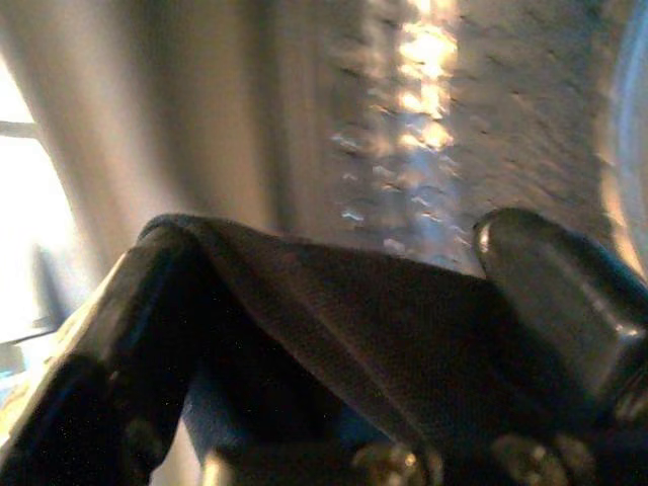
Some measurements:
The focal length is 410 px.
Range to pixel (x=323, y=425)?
8.1 centimetres
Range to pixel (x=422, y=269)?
8.7 centimetres
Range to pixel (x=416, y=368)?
7.3 centimetres
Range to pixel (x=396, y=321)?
7.8 centimetres
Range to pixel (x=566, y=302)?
6.9 centimetres
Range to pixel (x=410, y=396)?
7.2 centimetres
